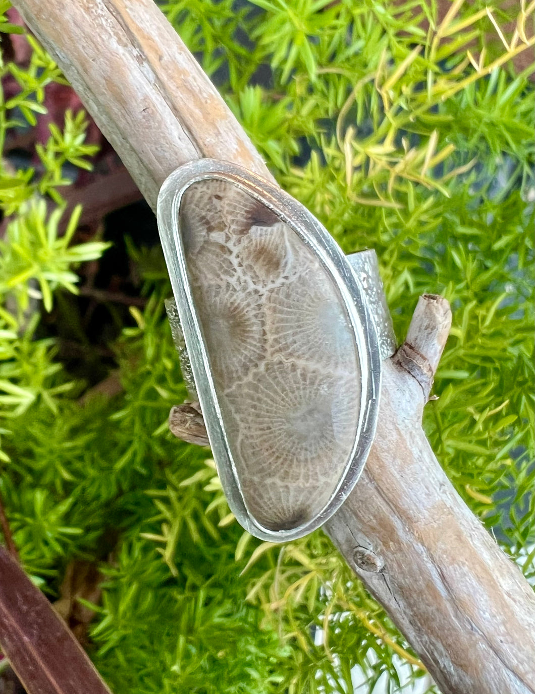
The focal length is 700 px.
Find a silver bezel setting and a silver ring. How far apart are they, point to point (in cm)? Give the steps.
Silver bezel setting: at (199, 345), depth ≈ 6.5 cm
Silver ring: at (271, 345), depth ≈ 6.5 cm
Gap across the image ≈ 0.7 cm
Depth gap = 6.5 - 6.5 = 0.0 cm
Total distance = sqrt(gap across the image^2 + depth gap^2) = sqrt(0.7^2 + 0.0^2) = 0.7 cm
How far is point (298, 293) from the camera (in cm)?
6.4
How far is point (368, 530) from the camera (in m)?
0.070
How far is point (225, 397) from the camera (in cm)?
6.7
